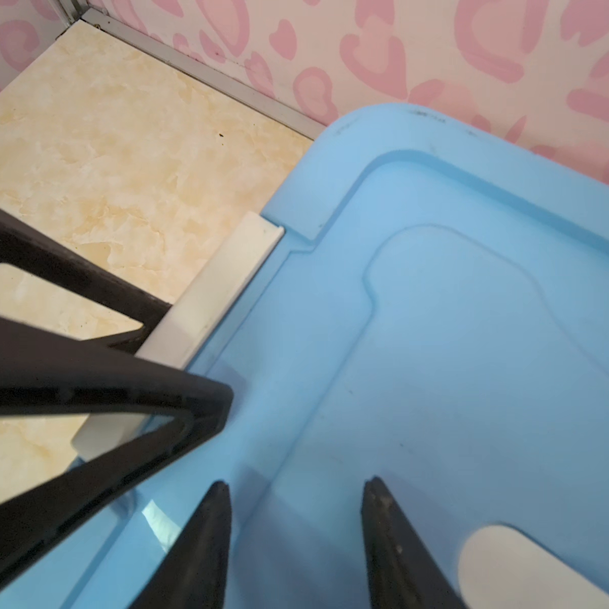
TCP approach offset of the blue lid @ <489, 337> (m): 0.029
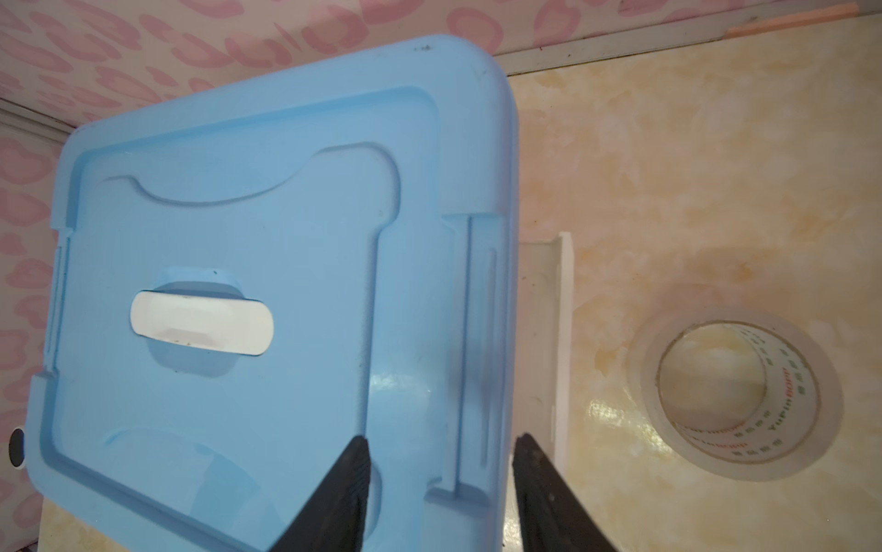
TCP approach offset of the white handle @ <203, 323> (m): 0.073
